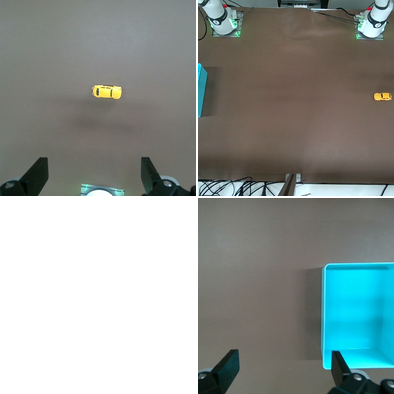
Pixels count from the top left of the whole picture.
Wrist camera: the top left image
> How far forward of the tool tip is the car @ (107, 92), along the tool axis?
16.3 inches.
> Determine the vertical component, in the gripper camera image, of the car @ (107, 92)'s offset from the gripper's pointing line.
Up by 2.1 inches.
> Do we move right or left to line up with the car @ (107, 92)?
Right.
